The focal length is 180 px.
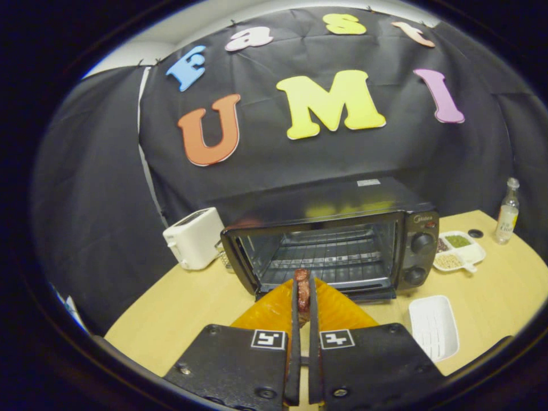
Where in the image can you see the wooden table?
(505, 285)

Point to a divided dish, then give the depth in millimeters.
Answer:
[458,250], 246 millimeters

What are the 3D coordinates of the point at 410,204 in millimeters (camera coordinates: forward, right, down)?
(197, 180, -2)

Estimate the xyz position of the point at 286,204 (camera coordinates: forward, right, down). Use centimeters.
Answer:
(34.9, 2.3, -0.2)

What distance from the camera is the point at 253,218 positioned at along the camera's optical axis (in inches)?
12.32

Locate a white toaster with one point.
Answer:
(194, 237)

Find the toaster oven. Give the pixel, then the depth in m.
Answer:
(334, 245), 0.409 m

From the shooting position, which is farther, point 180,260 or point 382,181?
point 180,260

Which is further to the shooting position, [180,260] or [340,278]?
[180,260]

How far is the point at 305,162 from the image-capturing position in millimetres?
597

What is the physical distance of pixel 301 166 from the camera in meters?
0.60

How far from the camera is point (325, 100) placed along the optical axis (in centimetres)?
51.7

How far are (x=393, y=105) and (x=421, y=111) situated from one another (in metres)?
0.12

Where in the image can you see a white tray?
[434, 326]

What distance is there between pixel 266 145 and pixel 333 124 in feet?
0.79

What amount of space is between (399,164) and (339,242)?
0.38 meters

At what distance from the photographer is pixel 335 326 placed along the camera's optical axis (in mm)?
66

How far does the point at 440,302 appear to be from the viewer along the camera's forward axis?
5.73 inches

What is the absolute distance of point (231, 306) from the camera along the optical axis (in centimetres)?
34.0

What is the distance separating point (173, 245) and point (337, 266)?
46.4cm

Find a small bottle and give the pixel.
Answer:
(507, 212)

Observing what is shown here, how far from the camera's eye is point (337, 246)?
1.324ft
